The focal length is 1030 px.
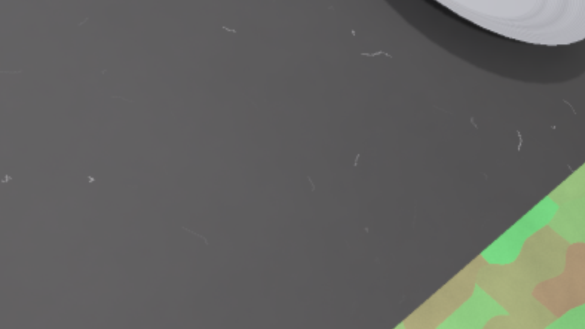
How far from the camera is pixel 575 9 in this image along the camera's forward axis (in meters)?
0.568

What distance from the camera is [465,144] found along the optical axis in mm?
476

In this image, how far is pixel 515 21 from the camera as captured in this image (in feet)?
1.797

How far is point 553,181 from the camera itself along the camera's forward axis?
485 mm
